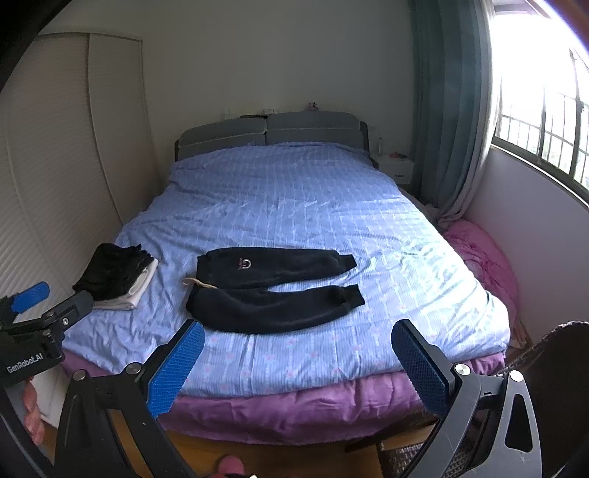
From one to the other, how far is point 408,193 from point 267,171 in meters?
1.570

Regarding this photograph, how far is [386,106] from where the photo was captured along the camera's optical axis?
75.10 inches

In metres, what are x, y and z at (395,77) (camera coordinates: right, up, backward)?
(1.049, 1.846, -1.686)

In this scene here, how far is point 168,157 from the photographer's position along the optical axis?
2.208 metres

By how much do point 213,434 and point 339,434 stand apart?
14.32 inches

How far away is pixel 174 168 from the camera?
1.667m

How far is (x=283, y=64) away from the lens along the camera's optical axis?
1675mm

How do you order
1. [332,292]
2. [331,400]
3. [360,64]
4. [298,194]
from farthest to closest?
[360,64]
[298,194]
[332,292]
[331,400]

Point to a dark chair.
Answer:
[552,368]

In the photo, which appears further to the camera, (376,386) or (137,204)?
(137,204)

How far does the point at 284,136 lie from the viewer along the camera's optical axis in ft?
6.166

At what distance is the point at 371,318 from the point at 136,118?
271.7 cm

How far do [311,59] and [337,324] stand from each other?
7.751ft

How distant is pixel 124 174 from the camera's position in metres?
1.661

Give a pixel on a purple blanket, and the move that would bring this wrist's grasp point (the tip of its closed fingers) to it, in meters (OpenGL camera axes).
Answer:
(294,405), offset (-0.005, -0.320, -0.317)

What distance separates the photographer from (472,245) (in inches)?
47.99

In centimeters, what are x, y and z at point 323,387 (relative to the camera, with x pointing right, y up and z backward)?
(6.4, -31.6, -46.3)

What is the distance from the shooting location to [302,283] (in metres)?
0.685

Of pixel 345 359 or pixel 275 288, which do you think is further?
pixel 275 288
